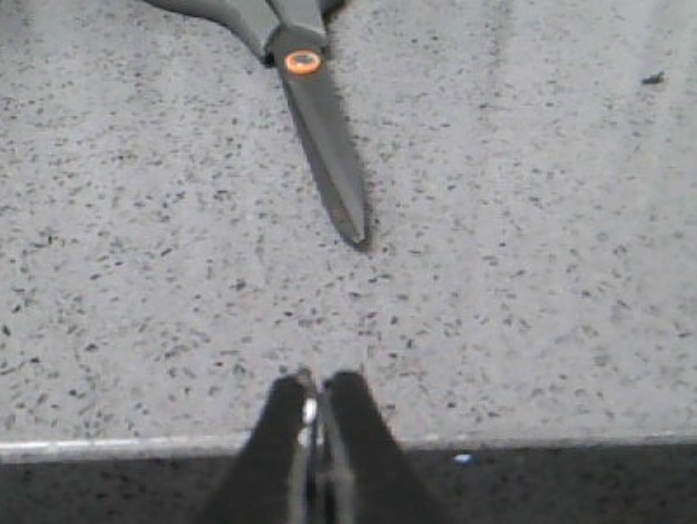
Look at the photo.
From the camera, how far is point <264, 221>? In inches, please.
Its depth is about 8.4 in.
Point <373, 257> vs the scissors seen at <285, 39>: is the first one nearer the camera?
Yep
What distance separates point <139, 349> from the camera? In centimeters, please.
18.1 cm or so.
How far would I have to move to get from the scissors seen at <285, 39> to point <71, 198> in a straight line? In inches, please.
Just about 3.7 in.
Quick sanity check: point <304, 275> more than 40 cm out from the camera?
Nope
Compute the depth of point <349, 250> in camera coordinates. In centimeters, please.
Estimated at 20.7 cm.
